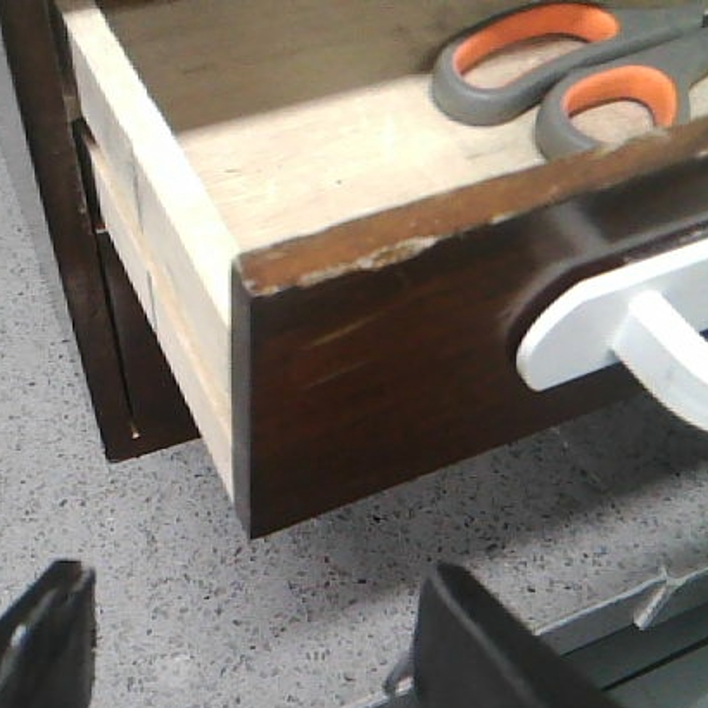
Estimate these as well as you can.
Quick check: the scissors or the drawer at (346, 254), which is closer to the claw? The drawer.
